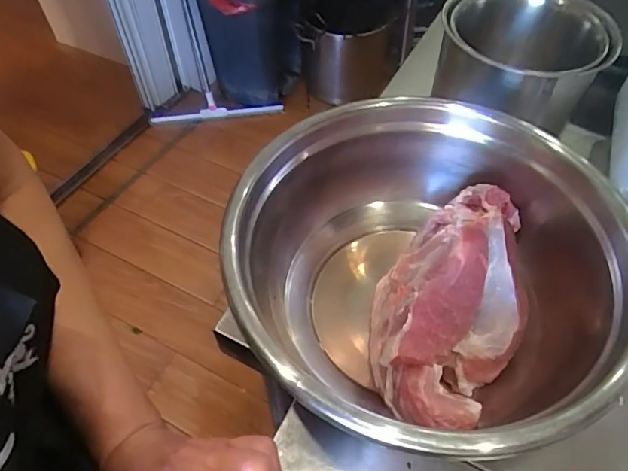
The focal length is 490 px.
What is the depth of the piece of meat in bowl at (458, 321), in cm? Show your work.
Edges: (468, 186), (468, 429)
Actual size ~ 19.0 cm
Size in pixels = 429 - 186 = 243 px
Distance = focal length * actual size / size in pixels = 490 * 19.0 / 243 = 38.3 cm
